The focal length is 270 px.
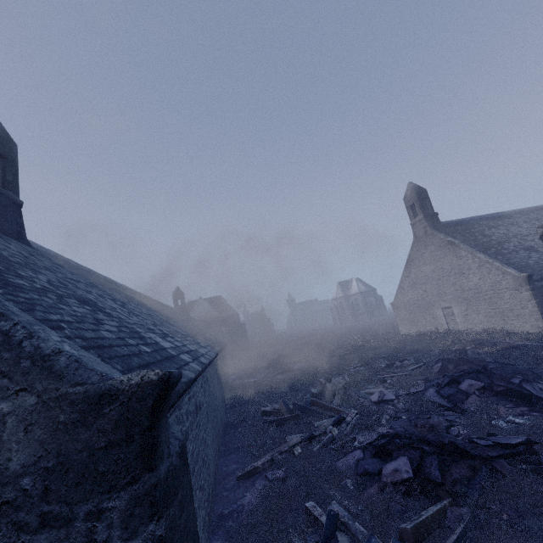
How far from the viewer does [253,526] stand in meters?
4.59

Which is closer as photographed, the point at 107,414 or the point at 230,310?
the point at 107,414

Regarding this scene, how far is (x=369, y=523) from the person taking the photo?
403 centimetres

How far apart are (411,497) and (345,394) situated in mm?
6517

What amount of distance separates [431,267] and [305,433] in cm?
2021

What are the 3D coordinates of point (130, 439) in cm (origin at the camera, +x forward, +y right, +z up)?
(197, -103, -122)

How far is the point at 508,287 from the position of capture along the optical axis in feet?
54.2

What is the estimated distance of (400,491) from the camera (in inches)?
178

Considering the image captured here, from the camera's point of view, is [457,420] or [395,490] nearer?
[395,490]

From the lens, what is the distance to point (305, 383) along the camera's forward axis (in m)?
15.0

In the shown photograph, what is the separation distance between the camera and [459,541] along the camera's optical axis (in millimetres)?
3309

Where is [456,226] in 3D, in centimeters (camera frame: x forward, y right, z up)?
(2262, 1538, 371)

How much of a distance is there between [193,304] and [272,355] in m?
26.2

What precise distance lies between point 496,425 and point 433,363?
225 inches

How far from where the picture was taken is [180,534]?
2.25 meters

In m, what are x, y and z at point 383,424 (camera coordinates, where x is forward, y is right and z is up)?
(7.46, 3.09, -4.21)

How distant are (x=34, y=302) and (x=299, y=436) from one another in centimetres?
655

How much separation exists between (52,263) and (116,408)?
8642mm

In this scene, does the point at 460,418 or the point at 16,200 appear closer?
the point at 460,418

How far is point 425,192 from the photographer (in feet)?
76.4

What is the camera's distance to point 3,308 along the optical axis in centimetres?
228

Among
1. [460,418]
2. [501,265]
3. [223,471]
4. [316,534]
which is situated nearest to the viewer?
[316,534]

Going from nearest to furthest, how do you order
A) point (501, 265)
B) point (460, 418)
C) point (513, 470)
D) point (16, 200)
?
point (513, 470)
point (460, 418)
point (16, 200)
point (501, 265)
